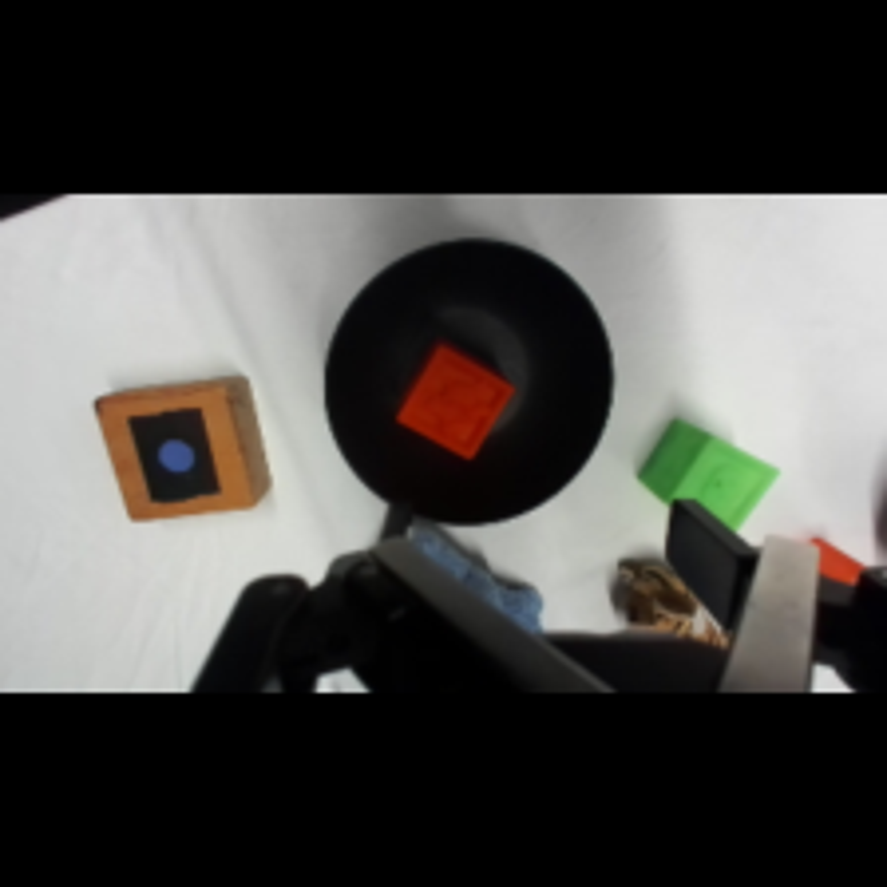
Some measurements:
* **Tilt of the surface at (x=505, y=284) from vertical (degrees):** 27 degrees
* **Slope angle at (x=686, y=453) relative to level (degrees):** 88 degrees
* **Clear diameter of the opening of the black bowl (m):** 0.163 m
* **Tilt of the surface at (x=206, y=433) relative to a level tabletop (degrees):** 1 degree
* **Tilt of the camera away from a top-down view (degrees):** 15 degrees
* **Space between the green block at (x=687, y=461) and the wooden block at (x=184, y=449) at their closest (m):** 0.275 m
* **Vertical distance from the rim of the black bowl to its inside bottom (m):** 0.059 m
